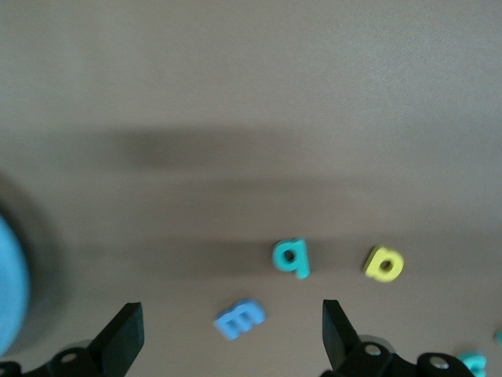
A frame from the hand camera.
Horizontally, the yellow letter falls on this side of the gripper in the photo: right
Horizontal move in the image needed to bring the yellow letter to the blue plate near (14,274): left.
